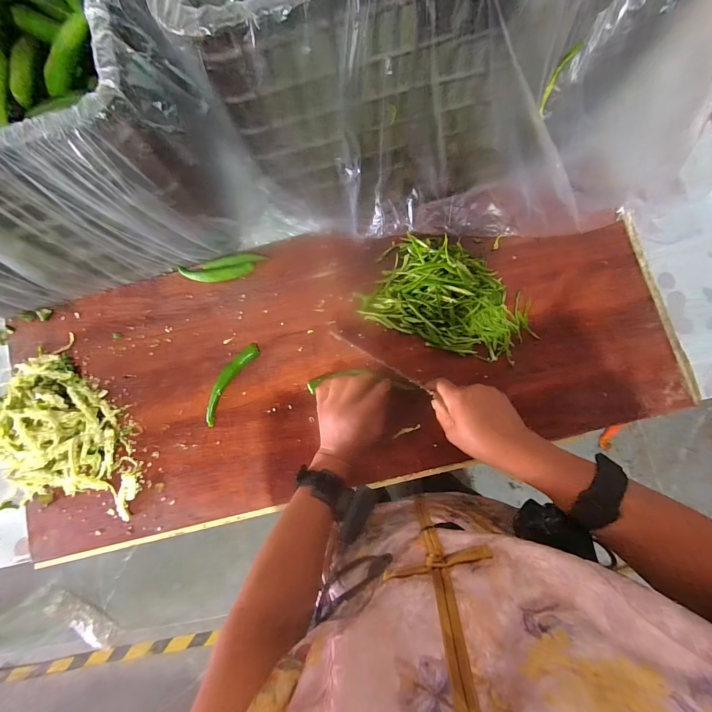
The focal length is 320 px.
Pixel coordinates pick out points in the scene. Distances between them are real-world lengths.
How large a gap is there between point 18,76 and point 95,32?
13.7 cm

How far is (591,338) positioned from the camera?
0.464 meters

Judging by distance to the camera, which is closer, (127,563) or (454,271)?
(454,271)

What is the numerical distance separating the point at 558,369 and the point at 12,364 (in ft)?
2.769

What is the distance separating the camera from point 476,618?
20.4cm

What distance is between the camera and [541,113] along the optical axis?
352mm

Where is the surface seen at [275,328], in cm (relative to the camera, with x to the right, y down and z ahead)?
(-12.6, -4.2, 49.3)

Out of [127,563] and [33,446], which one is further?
[127,563]

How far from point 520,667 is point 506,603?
0.113 feet

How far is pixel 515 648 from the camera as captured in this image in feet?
0.618

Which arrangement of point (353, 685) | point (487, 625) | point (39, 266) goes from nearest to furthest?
point (353, 685), point (487, 625), point (39, 266)

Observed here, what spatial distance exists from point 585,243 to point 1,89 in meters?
0.715

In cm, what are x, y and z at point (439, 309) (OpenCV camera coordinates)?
(11.4, -6.3, 44.5)

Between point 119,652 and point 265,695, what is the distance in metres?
1.423

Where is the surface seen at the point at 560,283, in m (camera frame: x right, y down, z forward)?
(0.302, -0.107, 0.479)

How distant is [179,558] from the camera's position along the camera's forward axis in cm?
111.5

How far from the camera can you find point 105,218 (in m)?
0.350

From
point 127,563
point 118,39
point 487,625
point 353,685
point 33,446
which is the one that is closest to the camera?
point 353,685

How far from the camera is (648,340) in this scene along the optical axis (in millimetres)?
458

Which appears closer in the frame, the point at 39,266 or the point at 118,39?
the point at 118,39

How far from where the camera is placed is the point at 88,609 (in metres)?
1.119

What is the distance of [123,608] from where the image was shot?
1.092m

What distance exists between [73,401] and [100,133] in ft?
1.292
